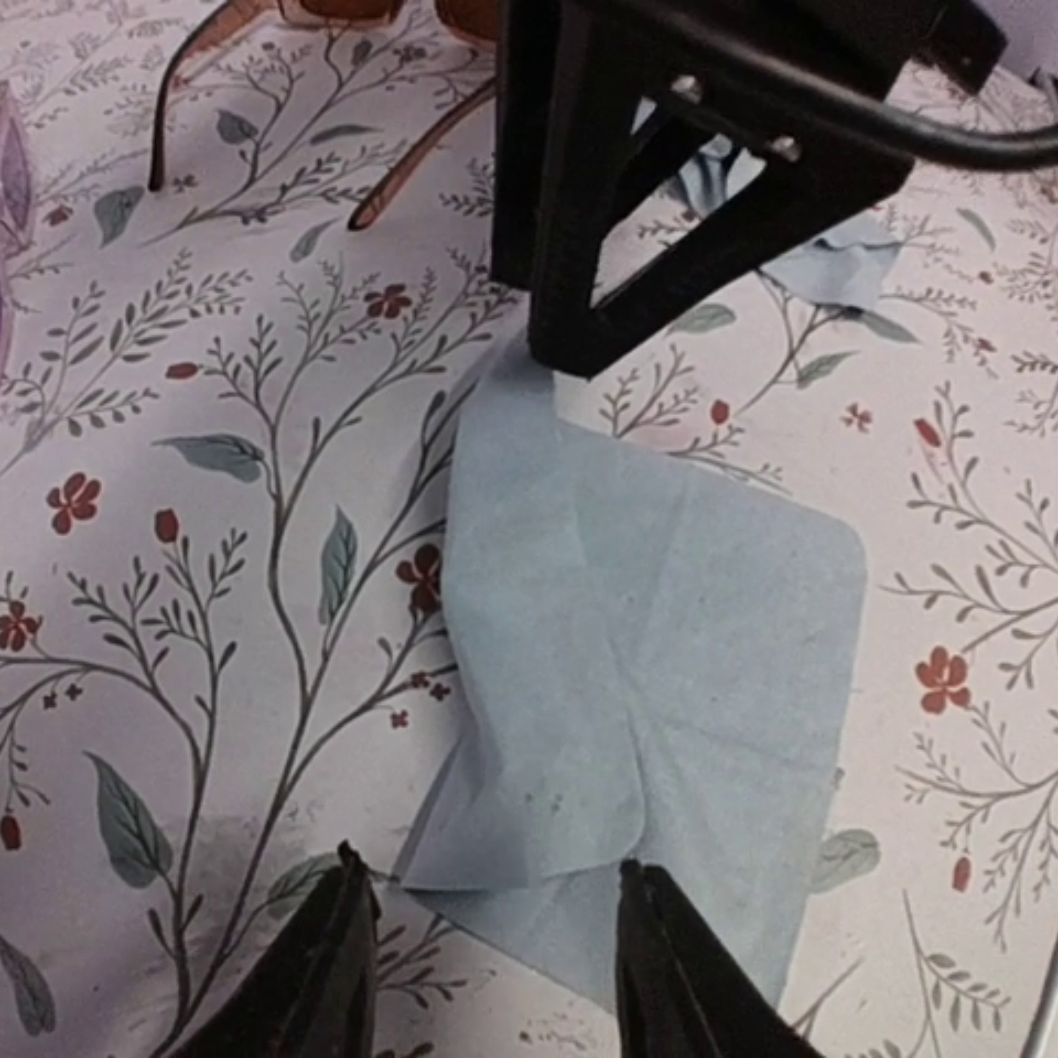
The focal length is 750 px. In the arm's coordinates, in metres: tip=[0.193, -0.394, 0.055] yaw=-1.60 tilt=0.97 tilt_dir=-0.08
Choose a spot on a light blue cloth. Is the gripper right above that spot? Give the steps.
Light blue cloth: pixel (655, 616)
Spot straight below the gripper: (477, 901)
Gap right in the picture ~ 0.040 m
Gap up in the picture ~ 0.063 m
Picture right, in the arm's axes = (cos(yaw), sin(yaw)) = (cos(-1.60), sin(-1.60)) = (-0.029, -1.000)
Picture up, in the arm's axes = (-sin(yaw), cos(yaw)) = (1.000, -0.029)
Move = gap right * picture right + gap up * picture up = 0.040 * (-0.029, -1.000) + 0.063 * (1.000, -0.029) = (0.062, -0.042) m
New position = tip + move = (0.193, -0.394) + (0.062, -0.042) = (0.255, -0.436) m
Length of the move = sqrt(0.062**2 + (-0.042)**2) = 0.075 m
Lined up (within 0.02 m)? 0.075 >= 0.02, so no
